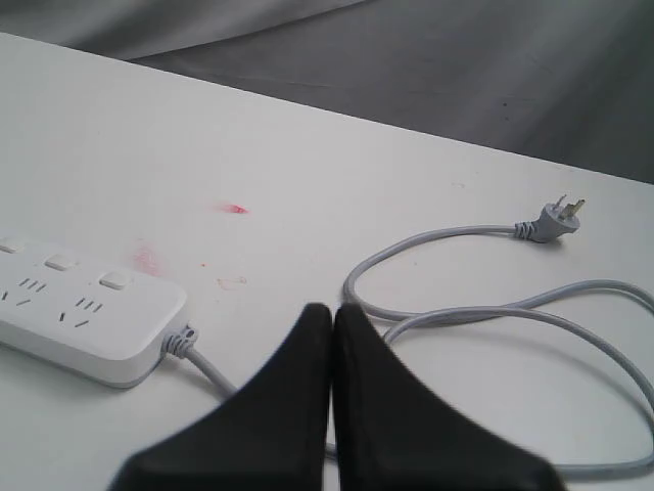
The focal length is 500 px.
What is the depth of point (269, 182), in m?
0.53
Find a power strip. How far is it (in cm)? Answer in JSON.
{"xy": [96, 317], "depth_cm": 30.7}
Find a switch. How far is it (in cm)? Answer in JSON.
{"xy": [114, 280], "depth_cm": 33.0}
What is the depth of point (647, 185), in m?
0.63
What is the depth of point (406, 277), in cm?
42.8
